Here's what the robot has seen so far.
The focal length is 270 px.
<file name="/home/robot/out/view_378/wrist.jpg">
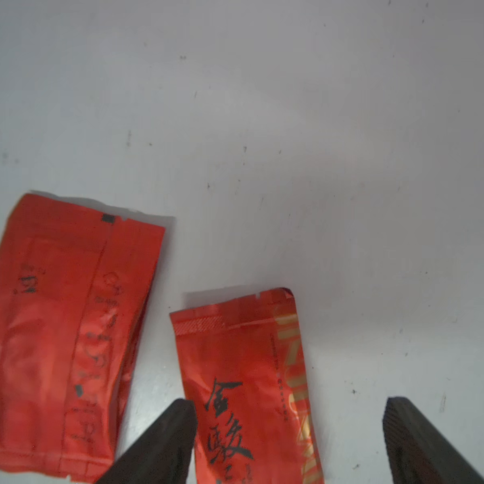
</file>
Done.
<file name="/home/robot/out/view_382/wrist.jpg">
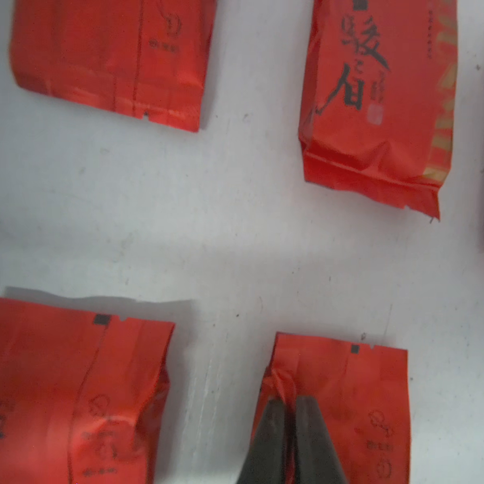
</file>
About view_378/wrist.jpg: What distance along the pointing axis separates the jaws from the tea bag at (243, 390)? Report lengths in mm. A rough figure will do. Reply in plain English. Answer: Approx. 20 millimeters.
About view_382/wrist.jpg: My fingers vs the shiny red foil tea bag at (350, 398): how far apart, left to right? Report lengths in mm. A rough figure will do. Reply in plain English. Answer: Looks like 25 millimeters right.
